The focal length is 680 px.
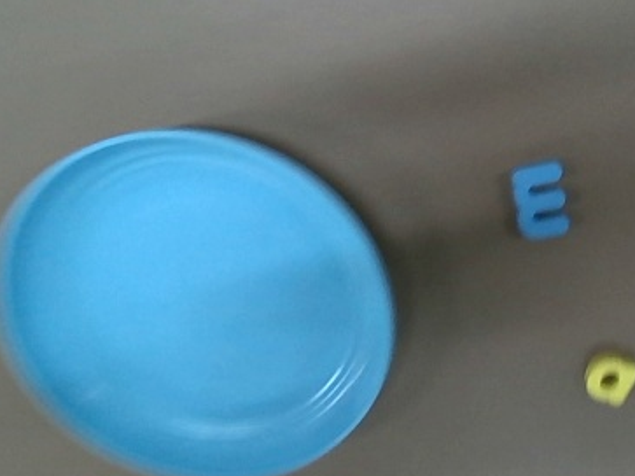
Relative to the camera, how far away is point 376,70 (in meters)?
0.317

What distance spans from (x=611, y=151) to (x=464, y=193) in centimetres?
7.4

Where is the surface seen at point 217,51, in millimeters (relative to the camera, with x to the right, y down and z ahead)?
(-45, -86, 323)

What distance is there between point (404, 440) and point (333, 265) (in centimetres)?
12.1

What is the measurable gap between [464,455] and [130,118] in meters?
0.259

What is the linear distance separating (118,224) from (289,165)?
0.099m

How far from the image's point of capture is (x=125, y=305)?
36.9cm

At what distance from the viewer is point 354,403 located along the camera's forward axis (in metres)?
0.357

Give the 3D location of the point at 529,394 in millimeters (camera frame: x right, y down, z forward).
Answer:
(119, 88, 368)

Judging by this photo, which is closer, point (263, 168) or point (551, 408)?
point (263, 168)

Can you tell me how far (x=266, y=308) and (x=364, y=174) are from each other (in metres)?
0.088

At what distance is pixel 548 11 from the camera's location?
297mm

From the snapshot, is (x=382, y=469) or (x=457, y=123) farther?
(x=382, y=469)

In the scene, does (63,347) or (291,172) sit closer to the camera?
(291,172)

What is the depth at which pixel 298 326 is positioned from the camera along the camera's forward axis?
1.182 feet

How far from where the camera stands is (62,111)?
1.126 ft

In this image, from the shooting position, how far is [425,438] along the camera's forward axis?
38.5cm

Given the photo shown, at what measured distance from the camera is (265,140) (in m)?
0.335

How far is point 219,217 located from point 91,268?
74 millimetres

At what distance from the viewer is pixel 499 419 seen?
37.5 centimetres

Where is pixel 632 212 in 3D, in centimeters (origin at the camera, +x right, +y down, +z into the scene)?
(15.8, -1.3, 32.4)
